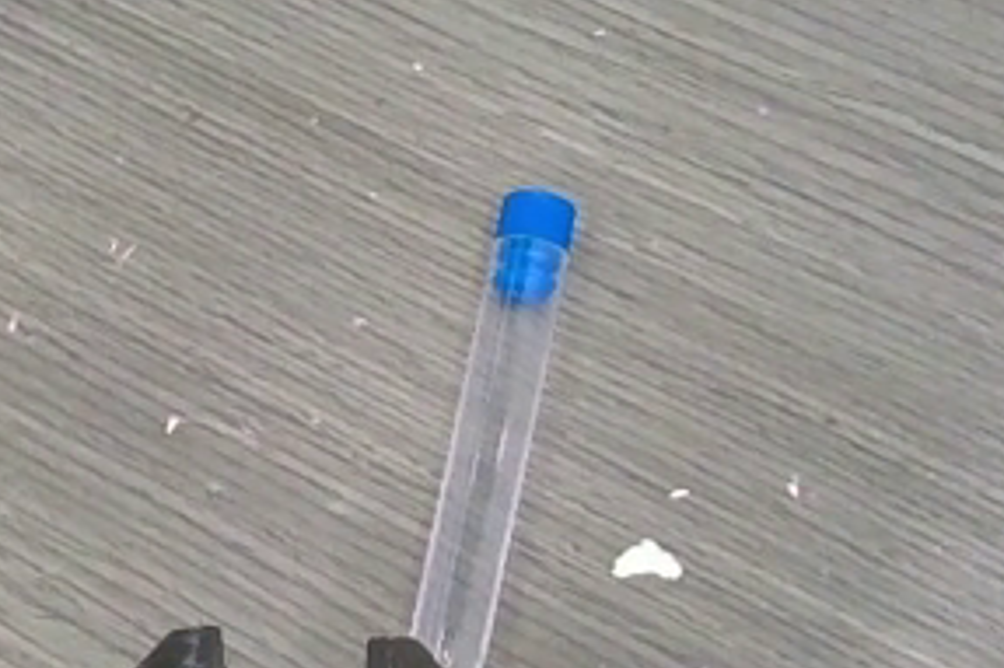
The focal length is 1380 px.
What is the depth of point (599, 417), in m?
0.230
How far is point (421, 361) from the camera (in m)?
0.235
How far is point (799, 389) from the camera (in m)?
0.228
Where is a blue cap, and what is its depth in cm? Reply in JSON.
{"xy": [533, 232], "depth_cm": 22.6}
